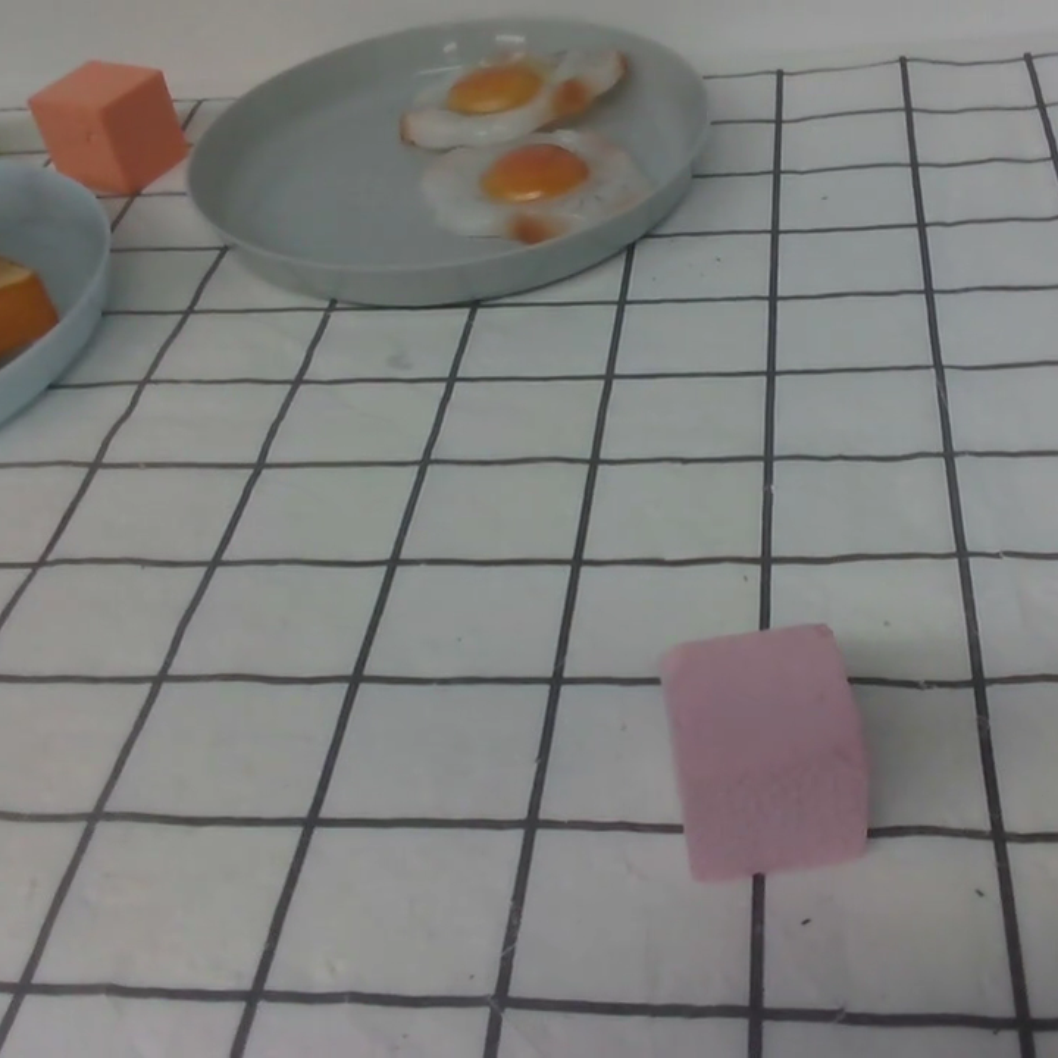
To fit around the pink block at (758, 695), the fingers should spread 0.035 m.
